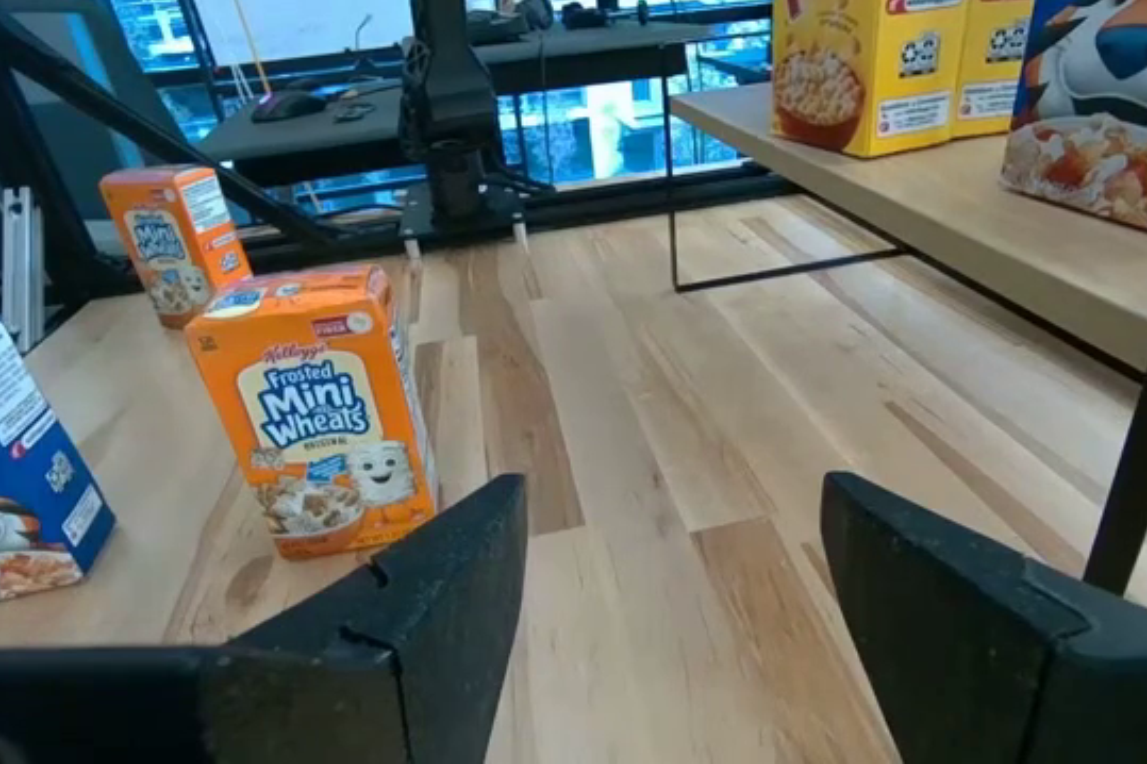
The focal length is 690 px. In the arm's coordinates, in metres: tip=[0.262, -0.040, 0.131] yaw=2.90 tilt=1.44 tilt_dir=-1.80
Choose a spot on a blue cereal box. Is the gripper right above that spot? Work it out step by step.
Blue cereal box: at (15, 509)
Spot straight below the gripper: below the image
Gap right in the image ≈ -0.276 m
Gap up in the image ≈ 0.144 m
Image right, in the arm's axes = (cos(yaw), sin(yaw)) = (cos(2.90), sin(2.90)) = (-0.971, 0.239)
Image up, in the arm's axes = (-sin(yaw), cos(yaw)) = (-0.239, -0.971)
Move = gap right × image right + gap up × image up = -0.276 × (-0.971, 0.239) + 0.144 × (-0.239, -0.971) = (0.234, -0.206) m
New position = tip + move = (0.262, -0.040) + (0.234, -0.206) = (0.496, -0.246) m
Length of the move = √(0.234² + (-0.206)²) = 0.312 m
Lined up (within 0.02 m)? 0.312 ≥ 0.02, so no
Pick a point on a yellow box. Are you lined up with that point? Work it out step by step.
Yellow box: at (984, 107)
Spot straight below the gripper: below the image
Gap right in the image ≈ 0.145 m
Gap up in the image ≈ 0.220 m
Image right, in the arm's axes = (cos(yaw), sin(yaw)) = (cos(2.90), sin(2.90)) = (-0.971, 0.239)
Image up, in the arm's axes = (-sin(yaw), cos(yaw)) = (-0.239, -0.971)
Move = gap right × image right + gap up × image up = 0.145 × (-0.971, 0.239) + 0.220 × (-0.239, -0.971) = (-0.193, -0.179) m
New position = tip + move = (0.262, -0.040) + (-0.193, -0.179) = (0.069, -0.219) m
Length of the move = √((-0.193)² + (-0.179)²) = 0.263 m
Lined up (within 0.02 m)? 0.263 ≥ 0.02, so no
